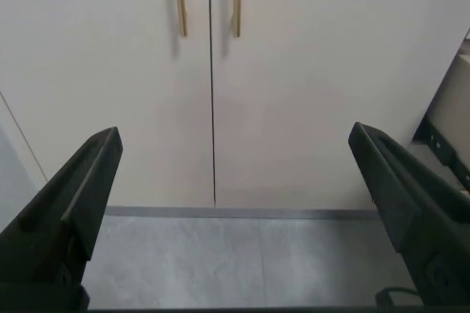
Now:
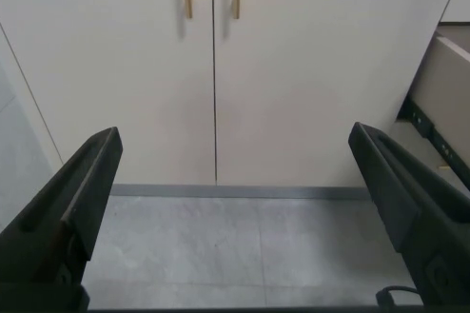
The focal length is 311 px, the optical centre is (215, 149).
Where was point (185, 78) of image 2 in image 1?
[180, 99]
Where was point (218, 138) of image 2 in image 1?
[217, 160]
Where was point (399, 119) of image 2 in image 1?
[415, 140]
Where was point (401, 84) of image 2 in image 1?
[419, 104]
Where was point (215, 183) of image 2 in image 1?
[213, 205]
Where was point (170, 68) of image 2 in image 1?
[164, 89]
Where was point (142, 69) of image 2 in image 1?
[132, 90]
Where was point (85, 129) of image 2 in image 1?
[71, 152]
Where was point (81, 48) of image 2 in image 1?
[64, 68]
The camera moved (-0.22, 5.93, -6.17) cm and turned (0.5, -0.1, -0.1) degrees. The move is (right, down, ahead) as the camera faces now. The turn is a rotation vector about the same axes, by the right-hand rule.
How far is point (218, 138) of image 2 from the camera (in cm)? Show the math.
Same point in image 1: (217, 160)
Lens distortion: small
With the camera's turn undone = (217, 160) rotated by (-0.5, 0.1, 0.1) degrees = (218, 163)
Shift in y = 163 − 138 = 25 px
Pixels from centre = 163 − 149 = 14 px
Depth = (focal length × move down − pixels from centre × move ahead) ÷ shift = (311 × 5.93 − 14 × (-6.17)) ÷ 25 = (1844.23 − (-86.38)) ÷ 25 = 1930.61 ÷ 25 = 77.2 cm
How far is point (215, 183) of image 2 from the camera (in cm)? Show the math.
Same point in image 1: (213, 205)
Lens distortion: small
With the camera's turn undone = (213, 205) rotated by (-0.5, 0.1, 0.1) degrees = (213, 208)
Shift in y = 208 − 183 = 25 px
Pixels from centre = 208 − 149 = 59 px
Depth = (focal length × move down − pixels from centre × move ahead) ÷ shift = (311 × 5.93 − 59 × (-6.17)) ÷ 25 = (1844.23 − (-364.03)) ÷ 25 = 2208.26 ÷ 25 = 88.3 cm
